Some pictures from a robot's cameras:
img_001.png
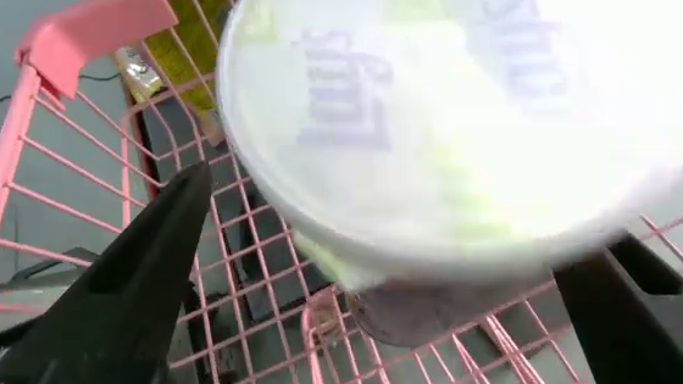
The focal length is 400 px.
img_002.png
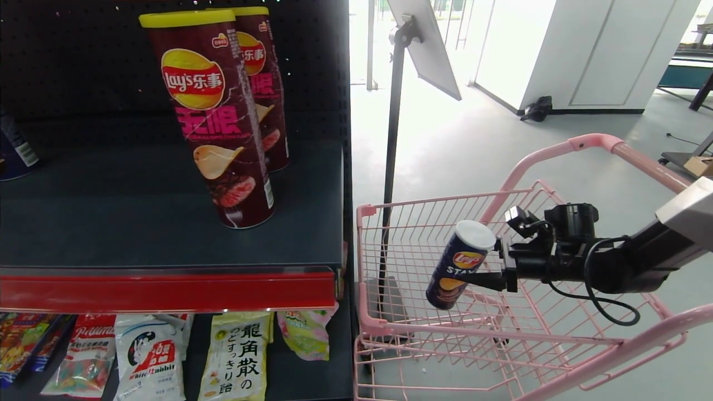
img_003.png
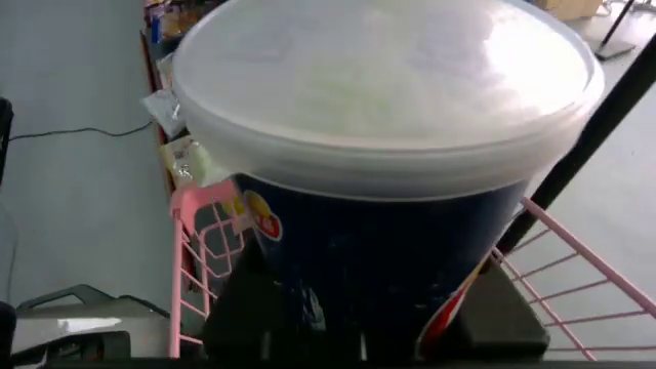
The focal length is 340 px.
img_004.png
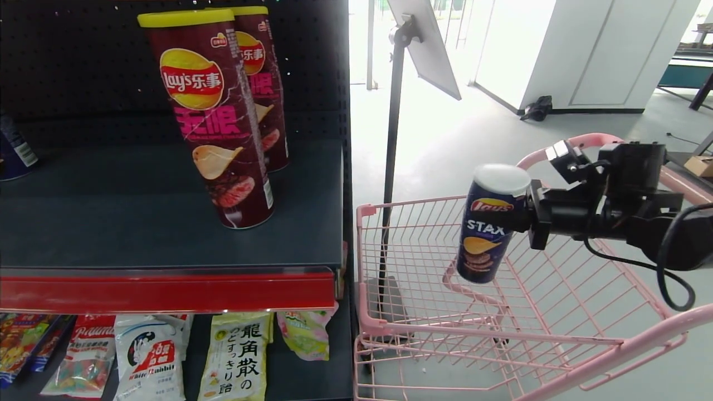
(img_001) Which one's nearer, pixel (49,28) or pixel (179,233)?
Pixel (179,233).
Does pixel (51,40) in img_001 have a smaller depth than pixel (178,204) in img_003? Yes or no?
Yes.
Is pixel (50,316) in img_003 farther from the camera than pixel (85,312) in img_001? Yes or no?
Yes.
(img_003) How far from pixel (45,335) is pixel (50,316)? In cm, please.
4 cm.
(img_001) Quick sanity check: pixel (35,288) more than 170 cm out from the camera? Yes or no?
No.
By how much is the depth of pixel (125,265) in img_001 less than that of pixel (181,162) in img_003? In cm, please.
52 cm.
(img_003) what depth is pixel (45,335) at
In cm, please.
71 cm.
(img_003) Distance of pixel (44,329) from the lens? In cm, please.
72 cm.
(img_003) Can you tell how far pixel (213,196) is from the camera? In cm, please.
34 cm.
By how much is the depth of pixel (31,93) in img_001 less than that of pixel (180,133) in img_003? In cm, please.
50 cm.
